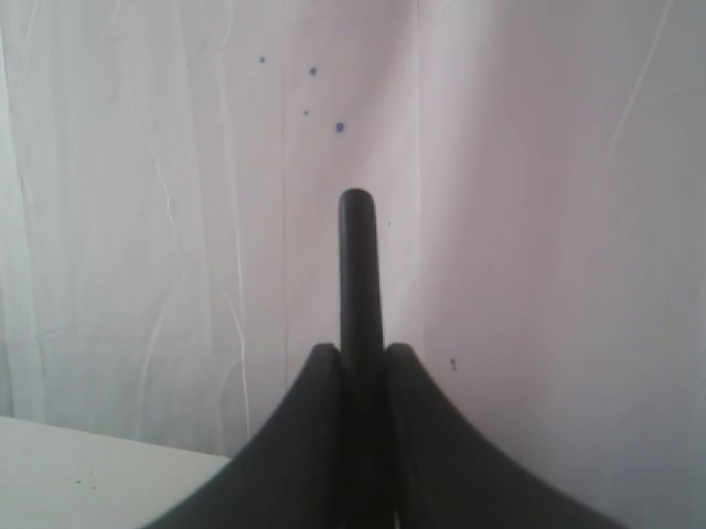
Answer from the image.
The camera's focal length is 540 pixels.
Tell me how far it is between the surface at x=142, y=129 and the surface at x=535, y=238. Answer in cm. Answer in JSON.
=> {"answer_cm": 46.7}
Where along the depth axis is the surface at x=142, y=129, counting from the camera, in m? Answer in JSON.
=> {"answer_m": 0.658}
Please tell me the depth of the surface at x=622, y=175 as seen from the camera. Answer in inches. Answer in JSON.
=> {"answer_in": 19.1}
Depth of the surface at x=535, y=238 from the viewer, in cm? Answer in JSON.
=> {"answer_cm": 51.6}
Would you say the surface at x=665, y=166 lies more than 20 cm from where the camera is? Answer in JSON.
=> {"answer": true}
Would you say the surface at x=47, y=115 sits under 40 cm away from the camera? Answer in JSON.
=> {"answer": false}
